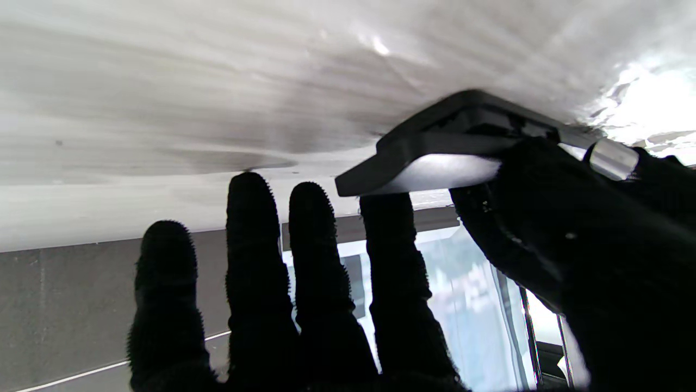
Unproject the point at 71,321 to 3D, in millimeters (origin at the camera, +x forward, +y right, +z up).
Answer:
(328, -306, -139)

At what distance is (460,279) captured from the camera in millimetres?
761

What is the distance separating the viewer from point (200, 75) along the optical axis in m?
0.05

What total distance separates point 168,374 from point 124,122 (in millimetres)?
62

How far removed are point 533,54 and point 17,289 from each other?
1.557 ft

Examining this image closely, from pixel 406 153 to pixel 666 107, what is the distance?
120 millimetres

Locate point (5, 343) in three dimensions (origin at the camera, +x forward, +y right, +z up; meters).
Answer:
(0.295, -0.347, -0.149)

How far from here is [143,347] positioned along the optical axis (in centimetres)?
7.8

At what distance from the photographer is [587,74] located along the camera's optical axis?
73 millimetres

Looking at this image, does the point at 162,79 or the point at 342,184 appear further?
the point at 342,184

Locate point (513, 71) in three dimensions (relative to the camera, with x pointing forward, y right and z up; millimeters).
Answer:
(66, 38, 28)

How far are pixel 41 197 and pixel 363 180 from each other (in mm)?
120

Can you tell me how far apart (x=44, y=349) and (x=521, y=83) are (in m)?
0.48

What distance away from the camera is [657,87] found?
0.295 ft

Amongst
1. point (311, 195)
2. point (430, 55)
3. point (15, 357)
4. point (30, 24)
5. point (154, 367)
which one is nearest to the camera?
point (30, 24)

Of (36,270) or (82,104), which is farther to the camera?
(36,270)

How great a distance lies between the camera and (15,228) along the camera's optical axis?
0.533ft

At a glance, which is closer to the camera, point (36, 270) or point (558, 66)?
point (558, 66)

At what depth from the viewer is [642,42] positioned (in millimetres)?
61

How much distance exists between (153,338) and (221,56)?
0.248 ft

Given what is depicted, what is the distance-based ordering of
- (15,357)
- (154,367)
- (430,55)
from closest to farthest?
(430,55) < (154,367) < (15,357)

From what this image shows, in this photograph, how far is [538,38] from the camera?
0.177ft

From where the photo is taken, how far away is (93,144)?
0.07 metres
